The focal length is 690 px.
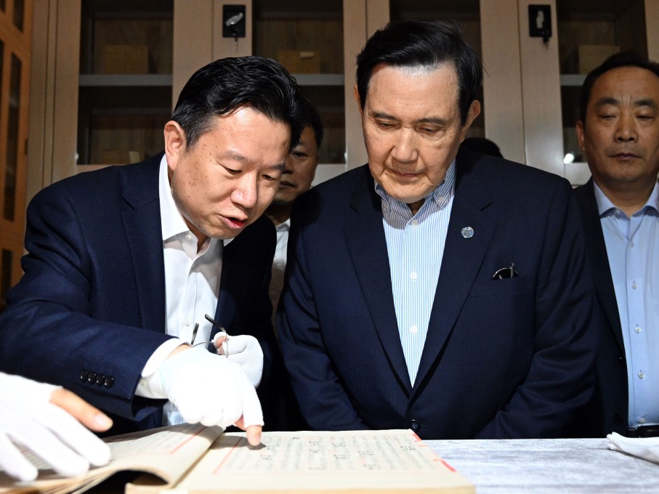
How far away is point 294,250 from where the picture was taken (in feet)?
4.76

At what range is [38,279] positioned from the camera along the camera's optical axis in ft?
3.70

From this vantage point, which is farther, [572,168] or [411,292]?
[572,168]

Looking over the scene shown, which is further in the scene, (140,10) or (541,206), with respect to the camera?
(140,10)

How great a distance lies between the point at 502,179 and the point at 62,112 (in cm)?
188

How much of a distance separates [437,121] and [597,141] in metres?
0.86

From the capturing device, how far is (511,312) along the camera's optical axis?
128 cm

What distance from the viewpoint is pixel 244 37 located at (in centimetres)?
266

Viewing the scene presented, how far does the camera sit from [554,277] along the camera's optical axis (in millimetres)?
1316

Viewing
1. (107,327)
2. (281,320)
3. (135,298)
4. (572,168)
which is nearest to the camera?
(107,327)

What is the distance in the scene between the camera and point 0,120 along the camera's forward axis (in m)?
2.58

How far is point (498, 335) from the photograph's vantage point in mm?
1273

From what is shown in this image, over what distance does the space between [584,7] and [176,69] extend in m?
1.62

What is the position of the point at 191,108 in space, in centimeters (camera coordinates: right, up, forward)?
(-25, 25, 125)

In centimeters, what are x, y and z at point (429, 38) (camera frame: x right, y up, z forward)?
(19, 40, 132)

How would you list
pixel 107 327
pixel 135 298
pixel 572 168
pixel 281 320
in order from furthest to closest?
pixel 572 168, pixel 281 320, pixel 135 298, pixel 107 327

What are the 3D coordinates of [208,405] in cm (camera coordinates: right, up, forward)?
(-15, -20, 88)

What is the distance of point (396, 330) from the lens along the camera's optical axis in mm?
1288

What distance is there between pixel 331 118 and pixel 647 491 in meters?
2.17

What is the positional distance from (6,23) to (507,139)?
1.92 m

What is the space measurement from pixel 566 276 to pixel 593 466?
0.59 m

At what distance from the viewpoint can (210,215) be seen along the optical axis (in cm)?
123

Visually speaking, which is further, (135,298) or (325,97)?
(325,97)
